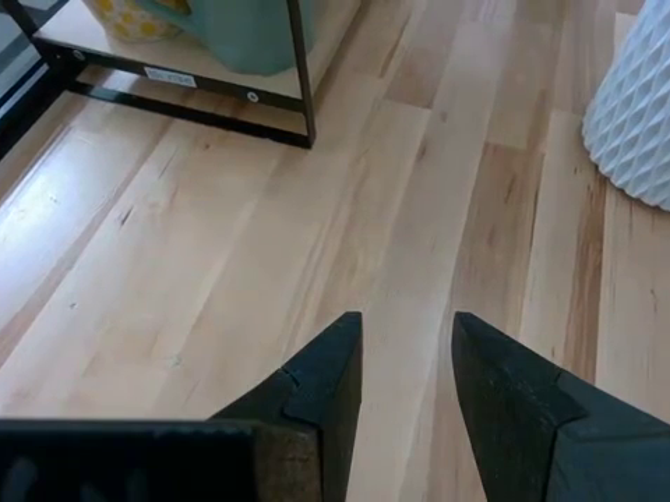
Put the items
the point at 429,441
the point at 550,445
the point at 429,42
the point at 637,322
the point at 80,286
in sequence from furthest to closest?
the point at 429,42 > the point at 80,286 > the point at 637,322 > the point at 429,441 > the point at 550,445

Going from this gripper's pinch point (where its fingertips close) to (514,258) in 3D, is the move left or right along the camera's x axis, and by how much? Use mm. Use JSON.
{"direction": "right", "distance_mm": 92}

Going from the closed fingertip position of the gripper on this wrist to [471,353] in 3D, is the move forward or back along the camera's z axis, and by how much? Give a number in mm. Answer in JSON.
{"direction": "back", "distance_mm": 21}

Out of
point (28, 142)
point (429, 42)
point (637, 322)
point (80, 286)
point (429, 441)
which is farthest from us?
point (429, 42)

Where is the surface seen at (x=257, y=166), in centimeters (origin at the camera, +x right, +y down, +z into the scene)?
(-5.3, -5.8, 31.8)

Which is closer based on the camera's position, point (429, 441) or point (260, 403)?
point (260, 403)

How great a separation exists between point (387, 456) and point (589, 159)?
0.245 metres

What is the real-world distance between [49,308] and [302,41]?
0.688 feet

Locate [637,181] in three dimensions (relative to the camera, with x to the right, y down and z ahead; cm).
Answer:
(19.3, -4.4, 27.2)

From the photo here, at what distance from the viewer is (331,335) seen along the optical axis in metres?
0.090

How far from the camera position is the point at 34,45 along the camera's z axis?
1.093 ft

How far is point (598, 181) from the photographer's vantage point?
0.978ft

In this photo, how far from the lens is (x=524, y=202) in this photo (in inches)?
11.53

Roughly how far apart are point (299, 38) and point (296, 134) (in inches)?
3.44

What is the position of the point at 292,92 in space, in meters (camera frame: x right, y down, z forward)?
(-0.026, -0.099, 0.288)

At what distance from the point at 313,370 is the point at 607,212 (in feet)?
0.933

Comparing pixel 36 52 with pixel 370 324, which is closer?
pixel 370 324

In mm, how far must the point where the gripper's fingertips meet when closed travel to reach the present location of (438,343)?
149

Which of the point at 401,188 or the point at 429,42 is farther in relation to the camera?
the point at 429,42

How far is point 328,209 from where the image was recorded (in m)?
0.297

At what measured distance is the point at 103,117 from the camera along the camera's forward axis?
1.142ft

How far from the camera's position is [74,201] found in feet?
1.019

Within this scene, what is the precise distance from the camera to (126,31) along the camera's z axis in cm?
31.2

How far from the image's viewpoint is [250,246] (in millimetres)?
287

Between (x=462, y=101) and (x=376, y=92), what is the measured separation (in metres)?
0.067

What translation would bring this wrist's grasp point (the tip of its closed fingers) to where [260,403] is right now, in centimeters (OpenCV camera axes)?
(-3.0, 0.1, -4.4)

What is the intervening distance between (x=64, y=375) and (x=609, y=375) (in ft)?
0.965
